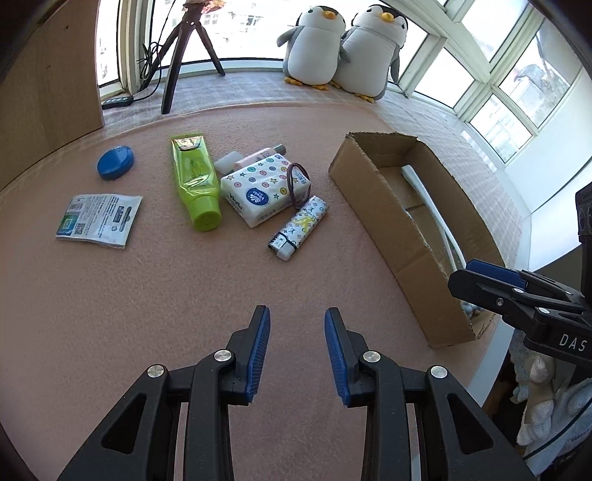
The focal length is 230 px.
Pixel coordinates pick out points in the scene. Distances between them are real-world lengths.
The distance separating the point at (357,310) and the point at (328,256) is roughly 0.060 meters.
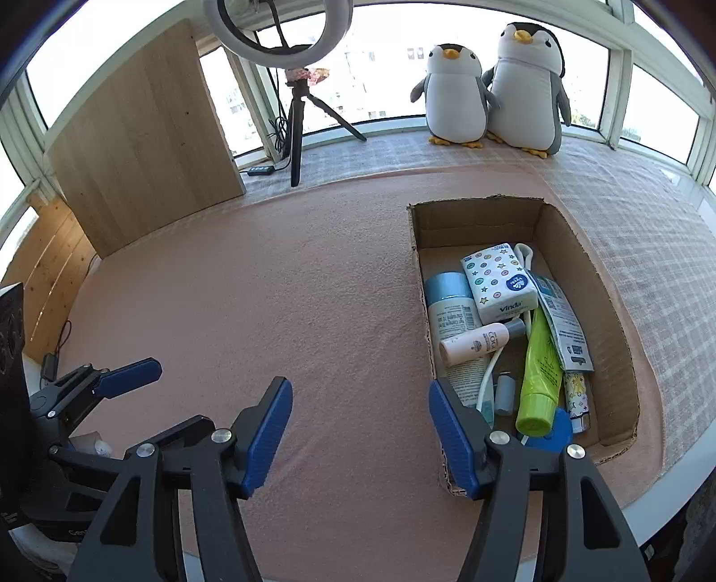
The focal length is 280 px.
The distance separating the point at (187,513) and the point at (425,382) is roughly 0.292 meters.
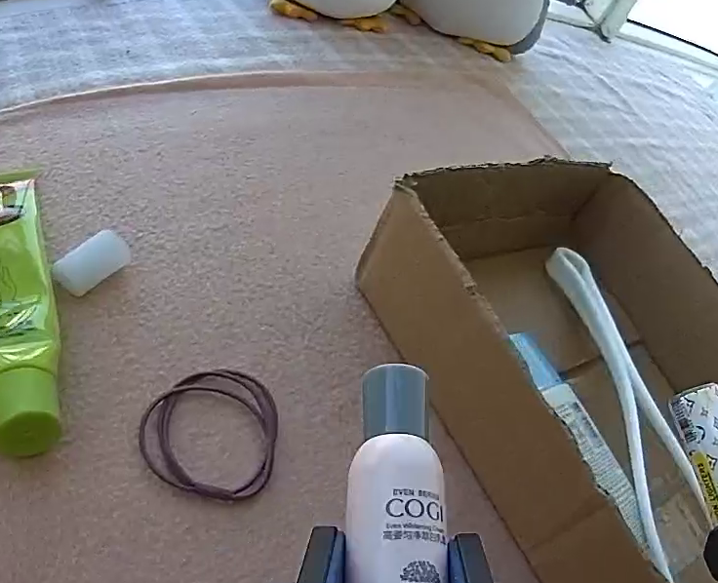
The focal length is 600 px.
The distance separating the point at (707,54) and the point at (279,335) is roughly 1.282 meters.
